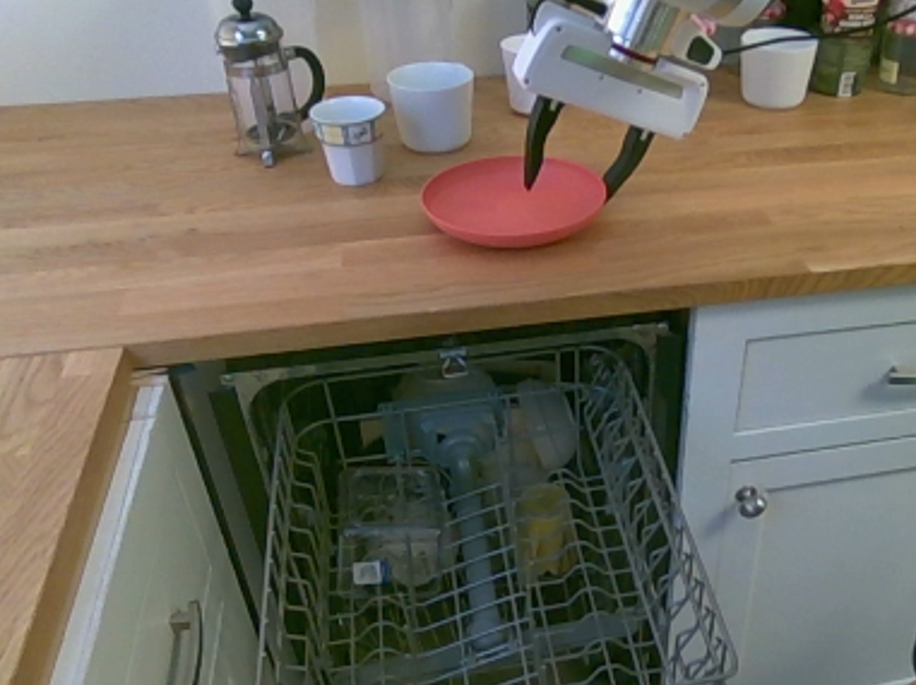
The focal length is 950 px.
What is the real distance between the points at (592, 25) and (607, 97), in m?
0.07
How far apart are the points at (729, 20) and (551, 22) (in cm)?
16.7
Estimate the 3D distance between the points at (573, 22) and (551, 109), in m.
0.09
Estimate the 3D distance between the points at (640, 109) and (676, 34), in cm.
8.5
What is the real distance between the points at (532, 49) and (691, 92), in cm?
17.5
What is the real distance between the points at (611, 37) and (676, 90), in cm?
9.4
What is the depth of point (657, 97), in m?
0.96
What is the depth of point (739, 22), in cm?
82.8
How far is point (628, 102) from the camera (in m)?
0.95
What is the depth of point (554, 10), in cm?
88.3
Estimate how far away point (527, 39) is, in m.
0.90
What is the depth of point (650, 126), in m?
0.97
